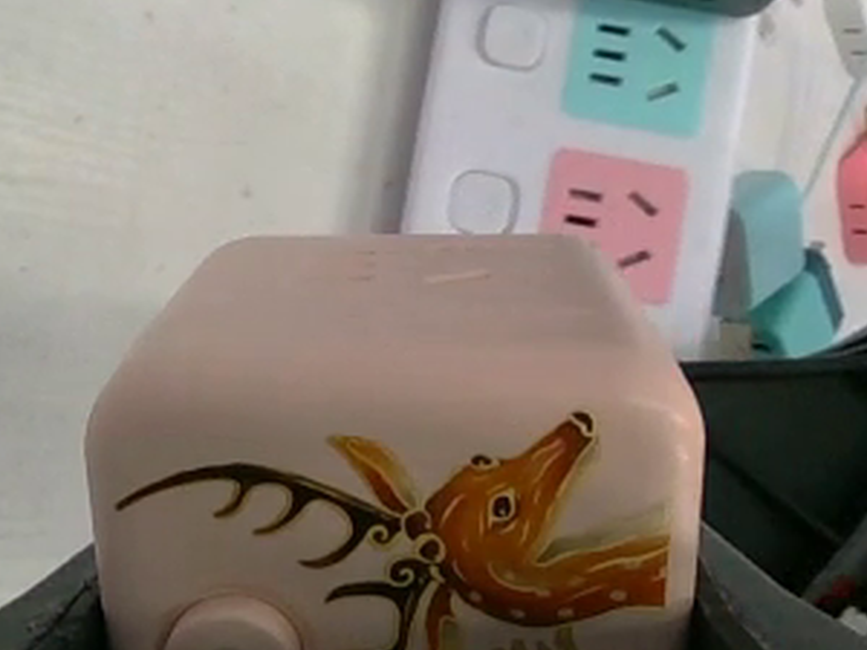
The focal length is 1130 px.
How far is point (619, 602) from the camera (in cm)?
10.0
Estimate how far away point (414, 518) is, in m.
0.096
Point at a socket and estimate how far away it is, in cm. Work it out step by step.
Pixel: (619, 203)
Endpoints: (544, 212), (680, 240)
Apparent size = √((680 − 544)² + (240 − 212)²) = 139 px
True size ≈ 3.4 cm
Depth = focal length × true size / apparent size = 1130 × 3.4 / 139 = 27.6 cm
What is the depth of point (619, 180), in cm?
27.8
